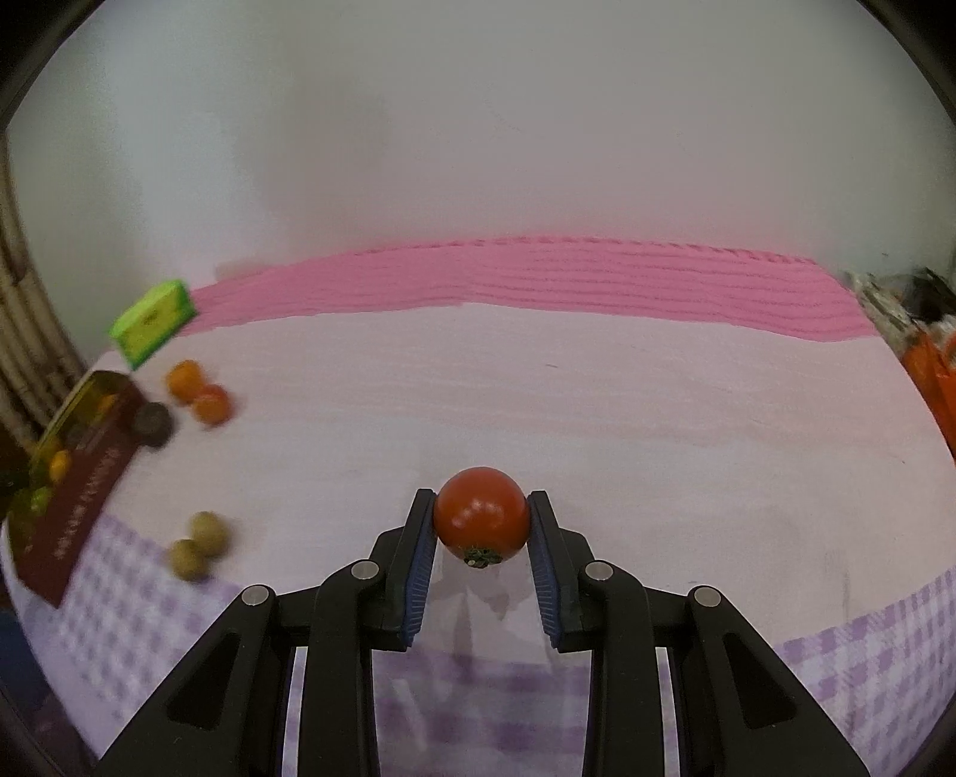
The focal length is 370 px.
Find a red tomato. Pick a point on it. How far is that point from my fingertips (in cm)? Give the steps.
Where the fingertips would meet: at (482, 507), depth ≈ 12.9 cm
Red tomato: at (481, 514), depth ≈ 10.0 cm
Forward = object depth − fingertip depth = 10.0 − 12.9 = -2.9 cm
Right of the fingertips ≈ -0.1 cm
Down from the fingertips ≈ -0.6 cm
Distance = √(forward² + right² + down²) = √((-2.9)² + (-0.1)² + (-0.6)²) = 3.0 cm
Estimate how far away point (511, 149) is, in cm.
32.0
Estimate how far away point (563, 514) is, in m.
0.16
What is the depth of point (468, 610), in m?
0.14
